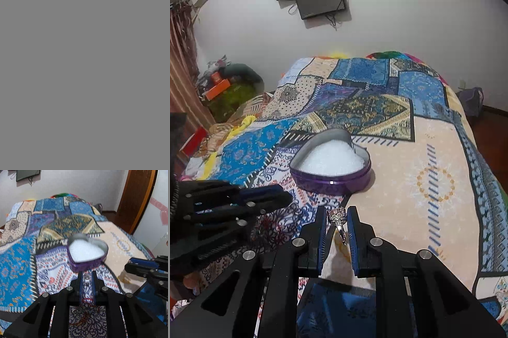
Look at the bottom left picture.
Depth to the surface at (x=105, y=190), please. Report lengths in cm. 134 cm.
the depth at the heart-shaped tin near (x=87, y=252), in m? 0.18 m.
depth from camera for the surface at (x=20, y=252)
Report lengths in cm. 20 cm.
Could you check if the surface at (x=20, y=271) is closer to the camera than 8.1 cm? No.
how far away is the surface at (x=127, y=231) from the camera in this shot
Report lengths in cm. 152 cm.
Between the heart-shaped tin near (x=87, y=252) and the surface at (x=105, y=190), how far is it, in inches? 75 in.
